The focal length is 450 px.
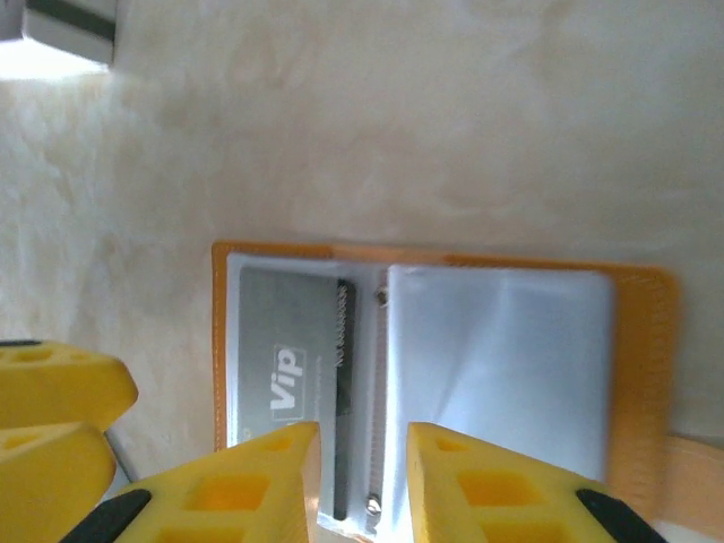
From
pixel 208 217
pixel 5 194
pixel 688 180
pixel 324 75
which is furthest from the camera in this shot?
pixel 5 194

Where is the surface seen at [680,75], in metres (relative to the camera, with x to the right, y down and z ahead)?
(0.074, -0.047, 0.103)

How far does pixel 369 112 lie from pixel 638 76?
0.08 m

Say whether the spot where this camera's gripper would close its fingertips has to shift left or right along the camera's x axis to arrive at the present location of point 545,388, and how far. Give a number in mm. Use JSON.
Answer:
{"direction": "right", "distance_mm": 47}

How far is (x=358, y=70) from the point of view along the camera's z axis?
0.500ft

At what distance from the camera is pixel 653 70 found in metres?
0.11

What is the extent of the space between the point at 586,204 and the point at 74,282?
0.29 metres

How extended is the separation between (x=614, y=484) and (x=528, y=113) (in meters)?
0.10

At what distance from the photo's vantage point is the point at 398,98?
14.4 cm

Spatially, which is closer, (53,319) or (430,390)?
(430,390)

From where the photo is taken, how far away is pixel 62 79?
0.894 ft

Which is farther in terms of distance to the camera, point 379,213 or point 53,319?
point 53,319

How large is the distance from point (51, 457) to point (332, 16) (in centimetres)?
15.6

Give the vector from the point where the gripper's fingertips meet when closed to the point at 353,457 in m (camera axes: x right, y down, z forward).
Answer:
(-0.004, 0.025, 0.055)

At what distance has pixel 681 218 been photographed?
0.10m

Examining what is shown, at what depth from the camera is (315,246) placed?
165mm

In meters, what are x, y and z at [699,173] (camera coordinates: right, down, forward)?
(0.078, -0.024, 0.102)

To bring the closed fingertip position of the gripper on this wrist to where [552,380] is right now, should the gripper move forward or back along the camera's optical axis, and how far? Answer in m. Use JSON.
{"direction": "forward", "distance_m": 0.020}

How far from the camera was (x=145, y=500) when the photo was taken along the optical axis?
0.06m

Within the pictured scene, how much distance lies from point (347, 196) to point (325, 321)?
0.146 feet

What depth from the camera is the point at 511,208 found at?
4.95 inches

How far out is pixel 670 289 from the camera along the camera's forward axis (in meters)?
0.10

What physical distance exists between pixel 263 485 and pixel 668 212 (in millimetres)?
107

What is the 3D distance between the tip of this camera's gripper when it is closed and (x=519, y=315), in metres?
0.05

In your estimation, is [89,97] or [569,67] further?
[89,97]

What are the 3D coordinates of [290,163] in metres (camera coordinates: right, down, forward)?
(-0.028, -0.044, 0.172)

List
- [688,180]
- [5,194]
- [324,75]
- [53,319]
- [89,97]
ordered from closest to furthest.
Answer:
[688,180]
[324,75]
[89,97]
[53,319]
[5,194]
